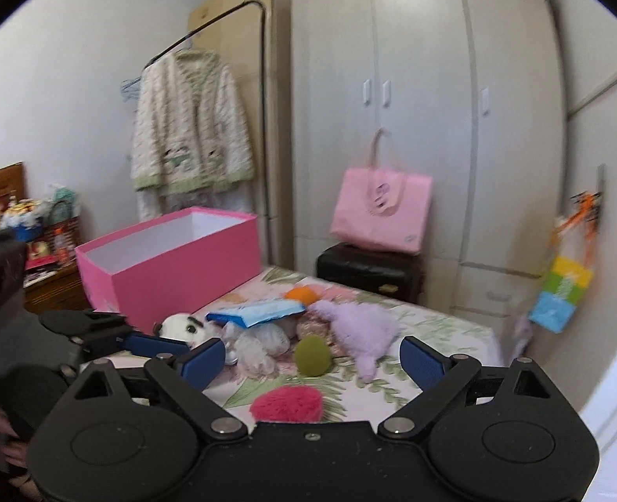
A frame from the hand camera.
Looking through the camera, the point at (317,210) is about 47 in away.
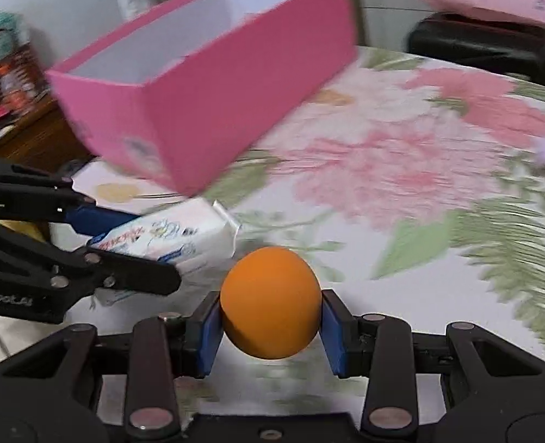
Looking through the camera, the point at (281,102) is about 15 in away.
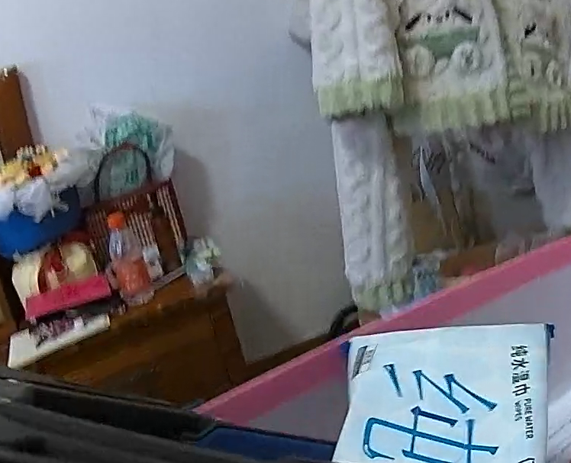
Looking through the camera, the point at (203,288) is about 42 in away.
